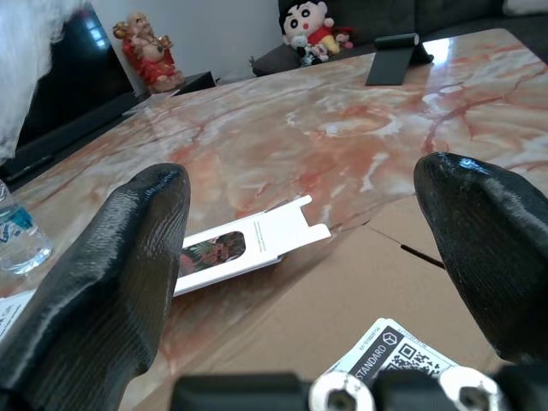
The depth at the printed label at (384, 354) is 17.2 cm.
The estimated depth of the white carton sleeve at (249, 244) from the camera is 24.5 cm.
The spot at (336, 190) appears at a camera distance of 32.9 cm.
From where the picture was taken, the spot at (514, 72) is about 44.4 cm away.
From the white carton sleeve at (249, 244) to the spot at (508, 294) it is 19.1 cm.
The camera sees the spot at (479, 246) at a depth of 7.0 cm.
Checking the spot at (169, 122) against the spot at (472, 307), the one with less depth is the spot at (472, 307).
